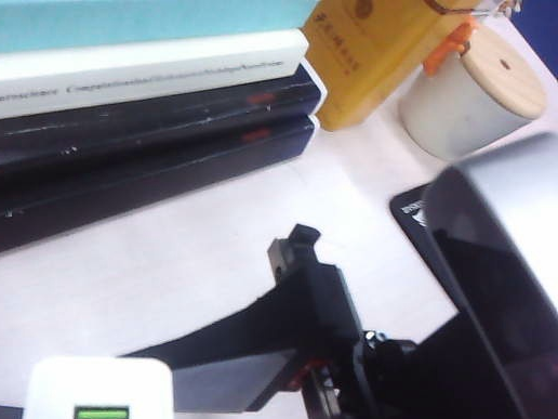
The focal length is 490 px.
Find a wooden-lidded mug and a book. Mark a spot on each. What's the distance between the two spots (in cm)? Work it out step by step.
Wooden-lidded mug: at (472, 91), depth: about 37.8 cm
Book: at (83, 81), depth: about 21.3 cm
Gap across the image: about 25.7 cm
Depth gap = 37.8 - 21.3 = 16.5 cm
Distance = sqrt(gap across the image^2 + depth gap^2) = sqrt(25.7^2 + 16.5^2) = 30.5 cm
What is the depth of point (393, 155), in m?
0.41
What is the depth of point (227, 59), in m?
0.26
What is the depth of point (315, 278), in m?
0.15
